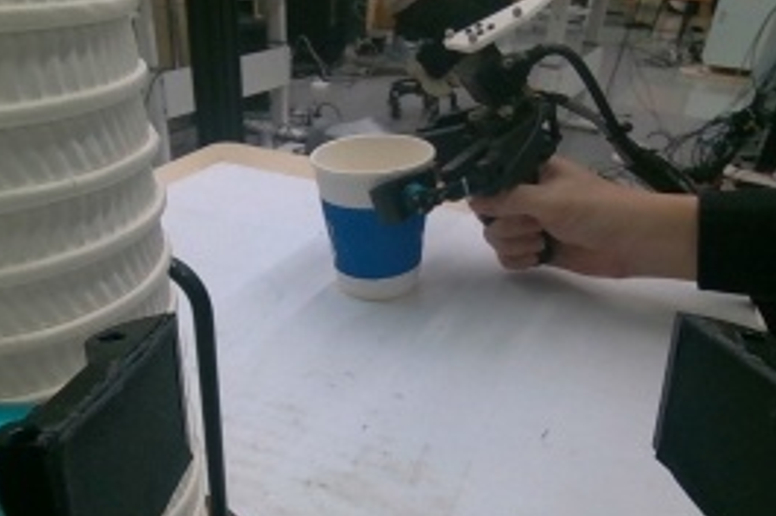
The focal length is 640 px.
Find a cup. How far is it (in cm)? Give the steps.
Position in the image: (390, 268)
Edges: (373, 136), (373, 297)
Size in the image = 297 - 136 = 161 px
True size ≈ 11.0 cm
Depth = focal length * true size / size in the image = 640 * 11.0 / 161 = 43.7 cm
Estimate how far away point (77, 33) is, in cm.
11.4
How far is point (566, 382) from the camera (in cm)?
37.0
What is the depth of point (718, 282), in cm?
40.4
